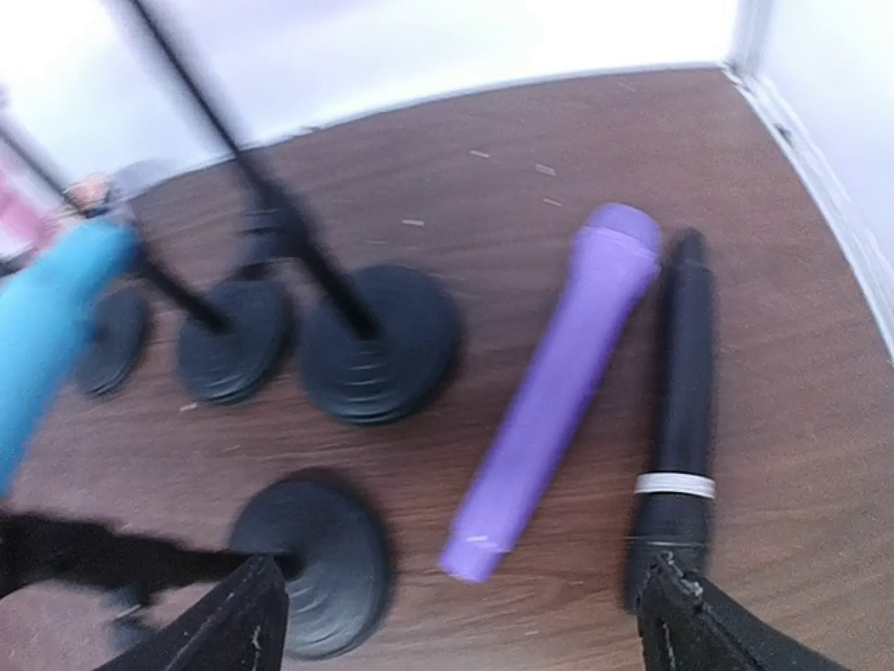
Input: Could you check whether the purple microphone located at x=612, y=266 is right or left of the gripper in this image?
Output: right
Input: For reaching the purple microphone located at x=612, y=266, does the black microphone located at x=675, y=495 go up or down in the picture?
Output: up
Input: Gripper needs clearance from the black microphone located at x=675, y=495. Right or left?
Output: left
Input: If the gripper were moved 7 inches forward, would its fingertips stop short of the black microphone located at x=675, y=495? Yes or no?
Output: no
